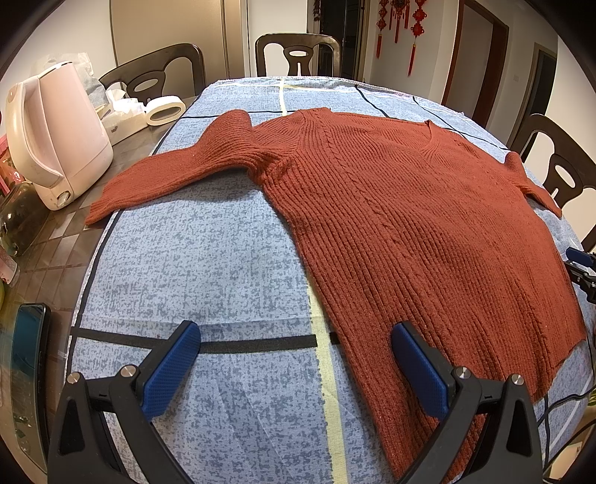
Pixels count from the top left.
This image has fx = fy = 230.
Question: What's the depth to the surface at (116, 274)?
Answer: About 0.123 meters from the camera.

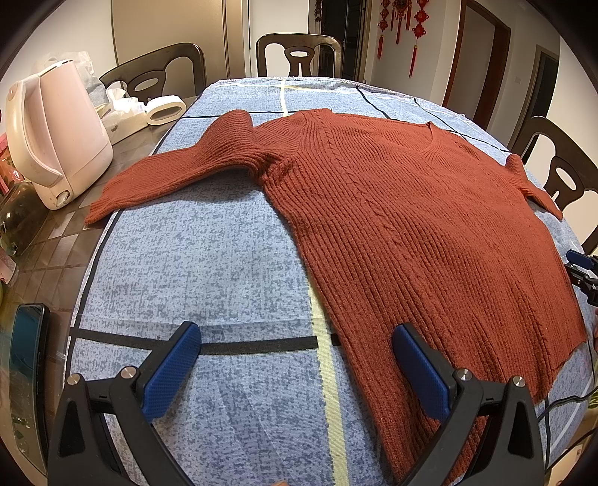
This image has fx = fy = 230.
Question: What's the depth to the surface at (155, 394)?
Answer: About 0.061 meters from the camera.

